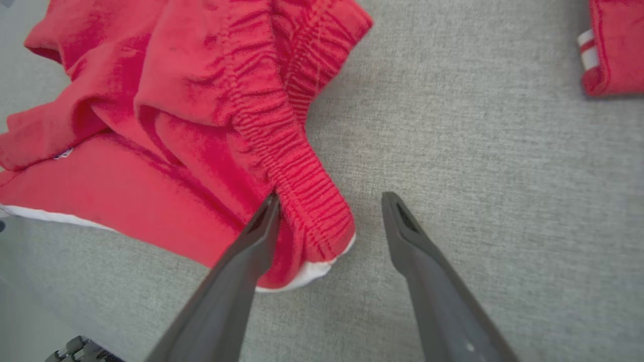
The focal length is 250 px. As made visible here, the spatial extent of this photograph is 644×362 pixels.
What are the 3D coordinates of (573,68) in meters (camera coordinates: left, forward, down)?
(-0.110, 0.102, -0.049)

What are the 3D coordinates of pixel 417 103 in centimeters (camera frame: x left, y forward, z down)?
(-4.5, 11.6, -3.6)

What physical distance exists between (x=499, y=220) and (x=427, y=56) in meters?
0.083

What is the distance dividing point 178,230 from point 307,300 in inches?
2.76

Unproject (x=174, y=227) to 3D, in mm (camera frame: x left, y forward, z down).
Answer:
(72, 120, 23)

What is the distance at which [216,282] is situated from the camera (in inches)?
2.58

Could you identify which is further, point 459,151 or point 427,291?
point 459,151

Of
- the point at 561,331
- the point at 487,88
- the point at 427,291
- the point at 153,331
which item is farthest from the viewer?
the point at 153,331

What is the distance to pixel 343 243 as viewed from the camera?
94 millimetres

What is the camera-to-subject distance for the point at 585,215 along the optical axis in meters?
0.090

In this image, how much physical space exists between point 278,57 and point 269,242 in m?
0.066

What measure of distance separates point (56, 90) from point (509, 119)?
333 millimetres

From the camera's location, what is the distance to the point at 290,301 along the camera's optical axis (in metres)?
0.115

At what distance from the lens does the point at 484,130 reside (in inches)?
4.17

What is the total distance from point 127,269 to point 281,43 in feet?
0.514

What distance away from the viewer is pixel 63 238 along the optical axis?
0.167 metres

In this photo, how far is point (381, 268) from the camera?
106 mm

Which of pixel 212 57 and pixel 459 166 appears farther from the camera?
pixel 459 166

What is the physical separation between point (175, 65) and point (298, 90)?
1.78 inches

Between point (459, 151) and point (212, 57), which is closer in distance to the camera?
point (212, 57)

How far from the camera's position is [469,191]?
0.103 meters

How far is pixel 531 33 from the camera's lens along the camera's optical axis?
110mm

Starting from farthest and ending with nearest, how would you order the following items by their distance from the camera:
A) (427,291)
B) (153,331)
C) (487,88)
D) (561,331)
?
(153,331) > (487,88) > (561,331) > (427,291)
